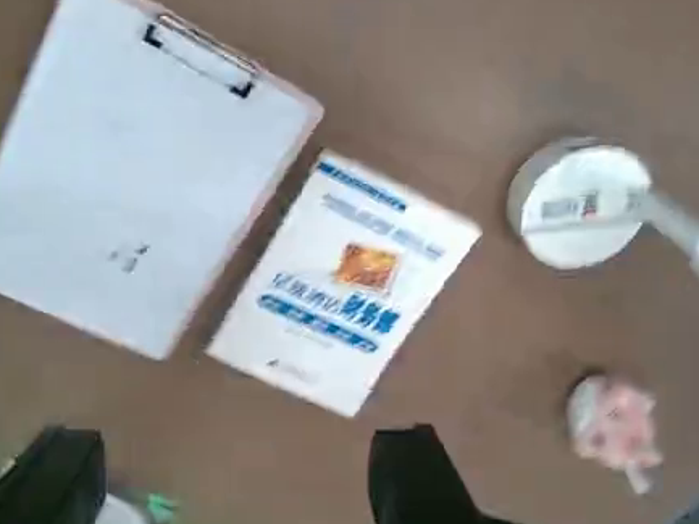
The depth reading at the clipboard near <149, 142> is 53.3 cm.
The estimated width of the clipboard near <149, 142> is 22.3 cm.
